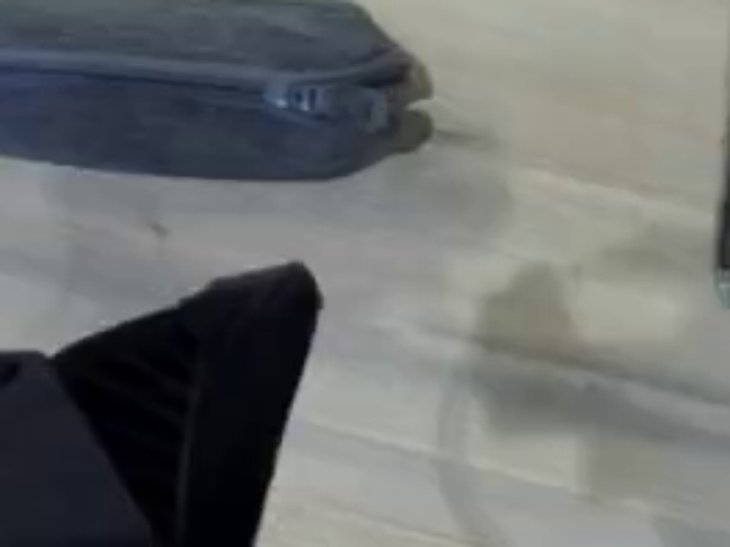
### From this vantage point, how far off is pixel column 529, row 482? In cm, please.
Looks like 47.9 cm.

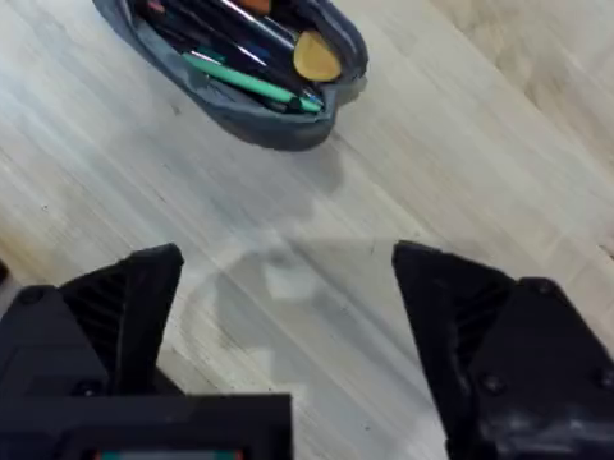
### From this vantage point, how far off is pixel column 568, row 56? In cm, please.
Looks like 39.5 cm.

